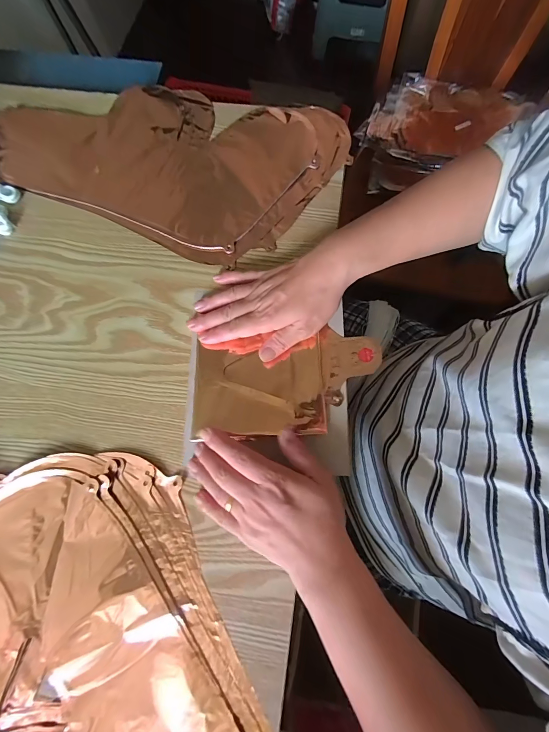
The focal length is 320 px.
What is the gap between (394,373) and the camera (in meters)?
0.434

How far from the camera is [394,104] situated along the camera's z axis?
2.296 ft

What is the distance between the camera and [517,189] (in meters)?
0.244

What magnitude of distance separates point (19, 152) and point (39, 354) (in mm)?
281

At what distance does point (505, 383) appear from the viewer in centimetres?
22.2

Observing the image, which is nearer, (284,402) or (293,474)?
(293,474)

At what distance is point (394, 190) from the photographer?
0.704m

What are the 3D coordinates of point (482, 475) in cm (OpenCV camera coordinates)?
(15.0, 7.7, 22.8)

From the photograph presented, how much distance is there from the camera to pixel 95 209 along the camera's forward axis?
0.399 metres

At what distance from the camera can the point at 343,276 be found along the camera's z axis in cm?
29.3

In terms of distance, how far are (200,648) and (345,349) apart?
0.300 meters

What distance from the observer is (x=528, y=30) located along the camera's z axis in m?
0.587

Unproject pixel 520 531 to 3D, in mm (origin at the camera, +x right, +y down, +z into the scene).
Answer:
(148, 98, 192)

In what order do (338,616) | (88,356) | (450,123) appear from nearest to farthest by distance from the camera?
(338,616) → (88,356) → (450,123)

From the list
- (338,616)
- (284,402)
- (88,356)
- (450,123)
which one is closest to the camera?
(338,616)

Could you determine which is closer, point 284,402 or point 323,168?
point 284,402

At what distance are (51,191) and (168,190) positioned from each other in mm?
152

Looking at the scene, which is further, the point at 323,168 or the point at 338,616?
the point at 323,168

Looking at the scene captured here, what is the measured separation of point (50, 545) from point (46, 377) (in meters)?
0.165

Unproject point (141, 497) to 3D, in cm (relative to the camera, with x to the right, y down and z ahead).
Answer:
(-12.8, 12.6, 32.9)

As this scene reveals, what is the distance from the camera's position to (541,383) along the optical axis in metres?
0.200

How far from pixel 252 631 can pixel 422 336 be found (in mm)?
433

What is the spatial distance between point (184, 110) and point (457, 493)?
0.543 meters
